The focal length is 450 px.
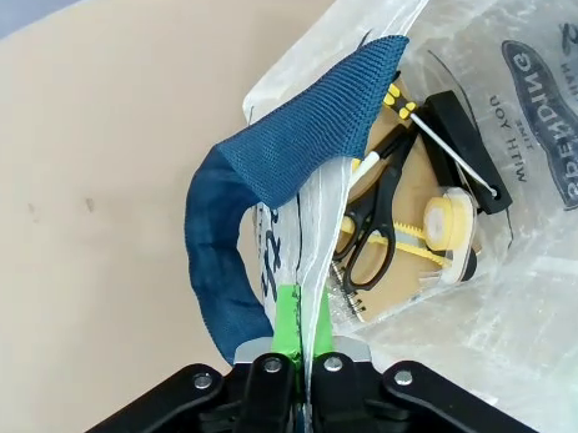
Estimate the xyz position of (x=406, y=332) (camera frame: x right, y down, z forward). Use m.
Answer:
(0.101, 0.101, 0.376)

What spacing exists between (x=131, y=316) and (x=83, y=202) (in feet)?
0.36

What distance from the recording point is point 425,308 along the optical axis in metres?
0.40

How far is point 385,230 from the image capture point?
15.05 inches

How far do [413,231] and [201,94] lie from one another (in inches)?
8.95

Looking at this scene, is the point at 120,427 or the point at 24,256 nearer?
the point at 120,427

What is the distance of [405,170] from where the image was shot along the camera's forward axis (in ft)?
1.31

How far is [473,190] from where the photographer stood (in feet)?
1.21

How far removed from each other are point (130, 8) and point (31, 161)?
17.0cm

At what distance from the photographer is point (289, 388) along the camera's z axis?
0.10 m

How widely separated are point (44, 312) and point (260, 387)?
1.144 ft

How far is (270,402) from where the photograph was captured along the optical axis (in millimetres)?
96

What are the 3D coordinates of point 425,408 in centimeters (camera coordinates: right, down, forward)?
(3.0, 4.4, 9.3)

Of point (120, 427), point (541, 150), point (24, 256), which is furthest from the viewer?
point (24, 256)

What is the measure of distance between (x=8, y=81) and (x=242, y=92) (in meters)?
0.23

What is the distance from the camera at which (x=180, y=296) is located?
1.273 feet

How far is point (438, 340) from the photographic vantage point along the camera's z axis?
34.6cm

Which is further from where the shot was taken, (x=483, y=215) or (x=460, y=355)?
(x=483, y=215)

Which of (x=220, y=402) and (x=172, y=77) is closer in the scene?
(x=220, y=402)

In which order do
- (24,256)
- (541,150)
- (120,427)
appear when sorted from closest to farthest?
(120,427), (541,150), (24,256)

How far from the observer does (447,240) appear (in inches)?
14.66

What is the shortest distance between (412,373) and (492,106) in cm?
29.7

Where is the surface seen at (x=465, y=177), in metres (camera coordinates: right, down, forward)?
(0.152, -0.033, 0.370)
